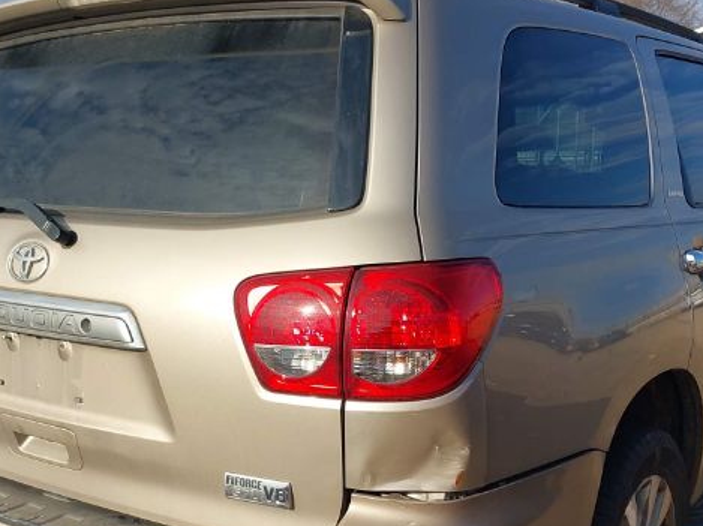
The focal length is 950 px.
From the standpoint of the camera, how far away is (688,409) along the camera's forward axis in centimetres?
312

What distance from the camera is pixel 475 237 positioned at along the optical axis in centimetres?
213

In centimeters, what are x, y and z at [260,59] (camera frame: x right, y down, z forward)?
(-22, -49, 234)

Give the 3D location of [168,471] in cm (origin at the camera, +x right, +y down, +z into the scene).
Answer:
(-43, 48, 216)

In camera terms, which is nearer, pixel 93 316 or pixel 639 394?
pixel 93 316

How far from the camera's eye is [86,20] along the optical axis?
271cm

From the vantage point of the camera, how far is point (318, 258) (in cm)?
200

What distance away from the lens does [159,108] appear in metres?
2.43

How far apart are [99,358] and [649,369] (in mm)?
1494

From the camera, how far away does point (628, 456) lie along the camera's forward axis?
2626 millimetres

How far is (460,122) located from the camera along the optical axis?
223cm

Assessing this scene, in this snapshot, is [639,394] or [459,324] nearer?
[459,324]

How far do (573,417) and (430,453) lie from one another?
50cm

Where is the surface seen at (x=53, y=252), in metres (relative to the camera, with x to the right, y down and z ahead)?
(-0.73, -0.03, 2.31)

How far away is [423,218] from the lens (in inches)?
80.9

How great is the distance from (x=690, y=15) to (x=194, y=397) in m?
45.6

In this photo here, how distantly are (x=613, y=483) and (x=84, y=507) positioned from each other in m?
1.40

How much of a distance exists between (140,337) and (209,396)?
0.71 ft

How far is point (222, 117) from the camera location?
2322mm

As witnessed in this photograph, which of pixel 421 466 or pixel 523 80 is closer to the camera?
pixel 421 466

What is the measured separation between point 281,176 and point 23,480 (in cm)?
110
